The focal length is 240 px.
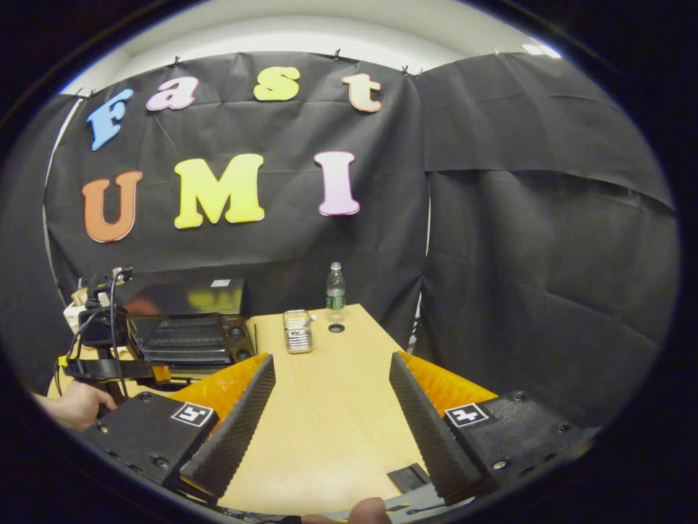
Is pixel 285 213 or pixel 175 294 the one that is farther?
pixel 285 213

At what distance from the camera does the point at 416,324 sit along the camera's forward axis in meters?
1.190

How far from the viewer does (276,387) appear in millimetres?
454

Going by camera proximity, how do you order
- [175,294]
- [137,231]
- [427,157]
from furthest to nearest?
[427,157] → [137,231] → [175,294]

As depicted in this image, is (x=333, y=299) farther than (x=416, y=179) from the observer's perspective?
No

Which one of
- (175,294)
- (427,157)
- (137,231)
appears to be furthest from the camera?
(427,157)

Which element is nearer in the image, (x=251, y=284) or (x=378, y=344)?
(x=378, y=344)

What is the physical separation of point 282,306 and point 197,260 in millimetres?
412

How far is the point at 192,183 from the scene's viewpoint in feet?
2.290

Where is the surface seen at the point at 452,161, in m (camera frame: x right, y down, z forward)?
(0.463, -0.498, 0.874)

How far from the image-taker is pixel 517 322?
0.638 metres

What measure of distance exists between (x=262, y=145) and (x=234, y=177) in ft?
0.611

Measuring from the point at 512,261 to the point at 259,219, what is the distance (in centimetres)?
94.7

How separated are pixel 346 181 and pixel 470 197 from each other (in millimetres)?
519

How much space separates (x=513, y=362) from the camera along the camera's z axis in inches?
24.36

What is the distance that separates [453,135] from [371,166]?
42.8 cm

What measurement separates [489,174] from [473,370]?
0.893m

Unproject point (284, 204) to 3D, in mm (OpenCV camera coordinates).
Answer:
(-247, -253, 862)

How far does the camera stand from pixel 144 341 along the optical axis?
1.390 ft

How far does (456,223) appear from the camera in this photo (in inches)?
36.43

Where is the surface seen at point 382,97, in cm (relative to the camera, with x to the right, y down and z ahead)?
(19.2, -94.6, 90.5)

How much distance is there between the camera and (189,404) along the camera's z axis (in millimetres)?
65

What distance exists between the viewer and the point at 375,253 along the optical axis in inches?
41.16
